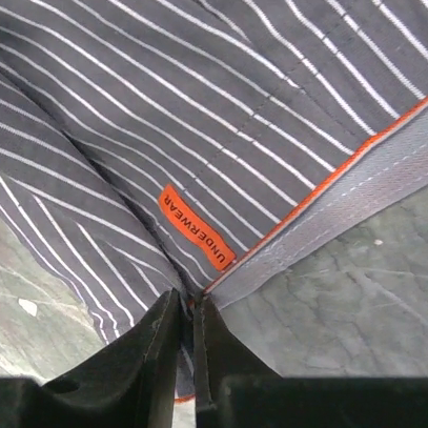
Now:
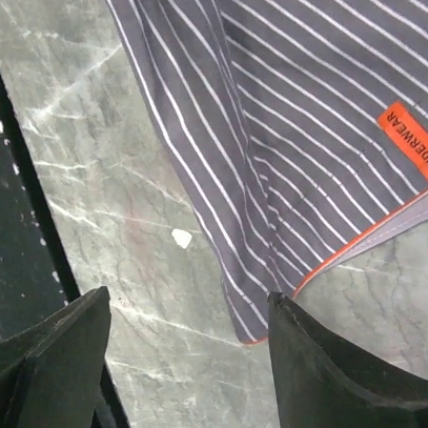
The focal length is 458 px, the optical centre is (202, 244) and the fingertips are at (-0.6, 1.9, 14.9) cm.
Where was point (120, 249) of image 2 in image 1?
out of view
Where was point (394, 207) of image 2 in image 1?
[202, 287]
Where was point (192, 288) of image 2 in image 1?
[55, 351]
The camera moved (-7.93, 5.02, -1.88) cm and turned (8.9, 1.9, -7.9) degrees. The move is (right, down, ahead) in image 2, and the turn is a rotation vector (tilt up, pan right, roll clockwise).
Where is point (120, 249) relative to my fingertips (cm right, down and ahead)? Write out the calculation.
Same point in image 1: out of view, so can't triangulate
Estimated depth ~ 22.9 cm
Right of the camera = (x - centre x) * depth / focal length = (120 - 202) * 22.9 / 458 = -4.1 cm
Down from the camera = (y - centre y) * depth / focal length = (249 - 244) * 22.9 / 458 = 0.2 cm
From the fingertips = (right, down, depth) - fingertips = (-4.1, 0.2, 22.9) - (-0.6, 1.9, 14.9) = (-3.5, -1.7, 8.0) cm
Between the fingers? no
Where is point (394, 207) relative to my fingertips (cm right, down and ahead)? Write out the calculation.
Same point in image 1: (202, 287)
Lens distortion: small
Without the rotation = (202, 287) rotated by (-8.9, -1.9, 7.9) degrees = (176, 359)
Shift in x = 176 - 394 = -218 px
Pixels from centre = 176 - 202 = -26 px
Depth = (focal length * move right - pixels from centre * move ahead) / shift = (458 * (-7.93) - (-26) * (-1.88)) / (-218) = (-3631.94 - 48.88) / (-218) = -3680.82 / (-218) = 16.9 cm
Right of the camera = (x - centre x) * depth / focal length = (394 - 202) * 16.9 / 458 = 7.1 cm
Down from the camera = (y - centre y) * depth / focal length = (207 - 244) * 16.9 / 458 = -1.4 cm
From the fingertips = (right, down, depth) - fingertips = (7.1, -1.4, 16.9) - (-0.6, 1.9, 14.9) = (7.7, -3.3, 2.0) cm
Between the fingers? no
